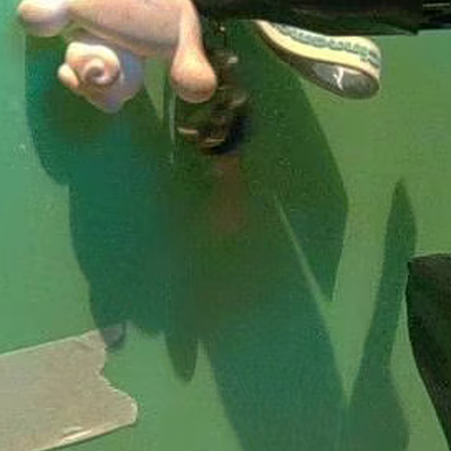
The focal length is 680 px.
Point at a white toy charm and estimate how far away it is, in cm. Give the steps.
Position in the image: (121, 14)
Opposite edges: (62, 82), (192, 1)
Span in the image = √((192 - 62)² + (82 - 1)²) = 153 px
True span ≈ 3.8 cm
Depth = focal length × true span / span in the image = 680 × 3.8 / 153 = 16.9 cm
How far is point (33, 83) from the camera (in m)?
0.19
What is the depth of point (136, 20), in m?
0.16
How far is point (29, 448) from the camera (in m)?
0.25
